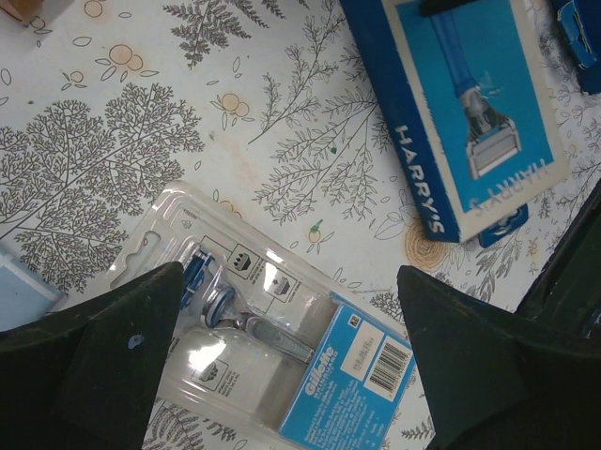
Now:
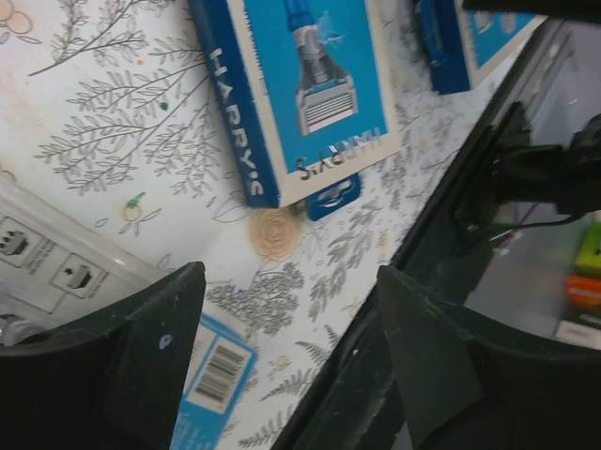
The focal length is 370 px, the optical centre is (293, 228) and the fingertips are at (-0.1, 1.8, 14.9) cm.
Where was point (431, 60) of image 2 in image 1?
[579, 62]
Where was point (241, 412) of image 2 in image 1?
[404, 405]
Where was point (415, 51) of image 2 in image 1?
[558, 56]
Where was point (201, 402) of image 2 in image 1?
[375, 389]
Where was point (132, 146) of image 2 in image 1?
[313, 184]
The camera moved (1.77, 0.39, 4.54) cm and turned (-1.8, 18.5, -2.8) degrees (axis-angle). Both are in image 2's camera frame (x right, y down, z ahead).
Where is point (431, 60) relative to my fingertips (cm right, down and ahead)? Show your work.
Same point in image 1: (579, 62)
Lens distortion: small
With the camera's turn undone = (579, 62) rotated by (1.8, -18.5, 2.8) degrees = (430, 86)
Disparity in y = 86 - 60 = 26 px
Pixels from centre = 86 - 228 = -142 px
Depth = (focal length × move down - pixels from centre × move ahead) / disparity = (370 × 0.39 - (-142) × 4.54) / 26 = (144.3 - (-644.68)) / 26 = 788.98 / 26 = 30.3 cm
Right of the camera ≈ 11.5 cm
Down from the camera ≈ -14.0 cm
From the fingertips = (right, down, depth) - fingertips = (11.5, -14.0, 30.3) - (-0.1, 1.8, 14.9) = (11.6, -15.8, 15.4) cm
Between the fingers? no
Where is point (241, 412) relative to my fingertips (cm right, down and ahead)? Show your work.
Same point in image 1: (404, 405)
Lens distortion: small
With the camera's turn undone = (404, 405) rotated by (1.8, -18.5, 2.8) degrees = (273, 387)
Disparity in x = 273 - 241 = 32 px
Pixels from centre = 273 - 293 = -20 px
Depth = (focal length × move right - pixels from centre × move ahead) / disparity = (370 × 1.77 - (-20) × 4.54) / 32 = (654.9 - (-90.8)) / 32 = 745.7 / 32 = 23.3 cm
Right of the camera ≈ -3.3 cm
Down from the camera ≈ 11.8 cm
From the fingertips = (right, down, depth) - fingertips = (-3.3, 11.8, 23.3) - (-0.1, 1.8, 14.9) = (-3.2, 10.0, 8.4) cm
Between the fingers? no
